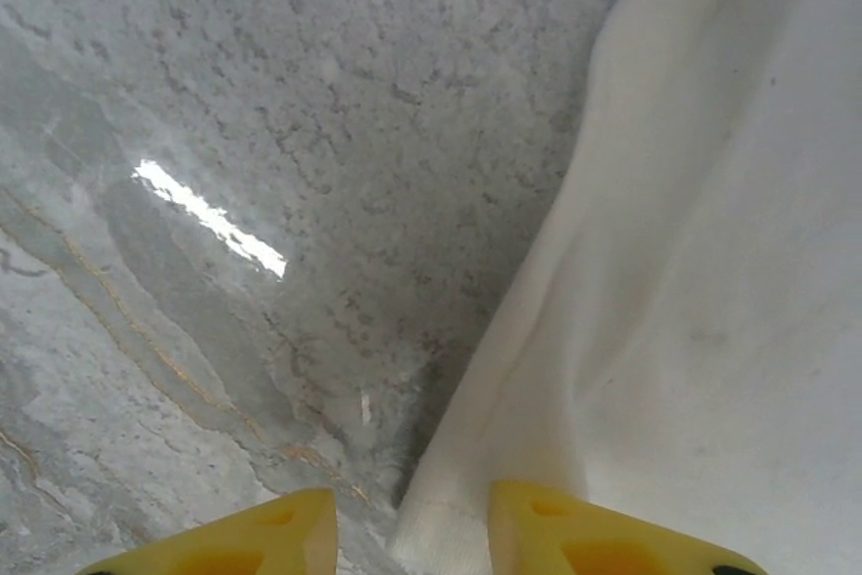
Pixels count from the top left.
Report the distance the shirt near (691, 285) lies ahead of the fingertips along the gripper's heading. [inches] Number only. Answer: 0.7
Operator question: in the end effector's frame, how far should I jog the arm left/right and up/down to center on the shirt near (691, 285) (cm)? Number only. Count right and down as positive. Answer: 4.8, -3.4
